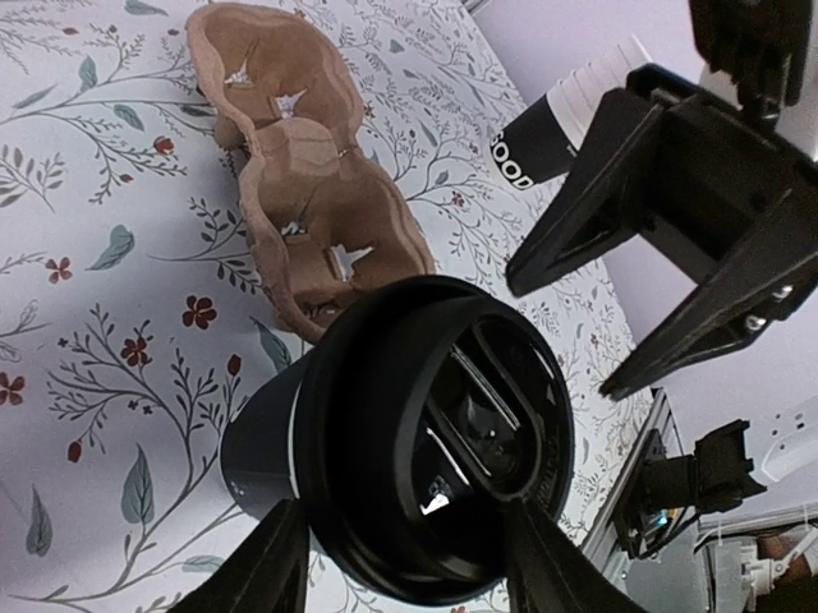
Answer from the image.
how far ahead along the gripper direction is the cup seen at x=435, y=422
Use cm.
1.4 centimetres ahead.
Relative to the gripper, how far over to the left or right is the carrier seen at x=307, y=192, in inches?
Estimate: 2.0 inches to the left.
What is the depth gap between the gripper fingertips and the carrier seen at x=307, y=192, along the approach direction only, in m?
Close to 0.153 metres.
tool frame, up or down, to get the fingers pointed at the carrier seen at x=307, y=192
It's up in the gripper's frame.
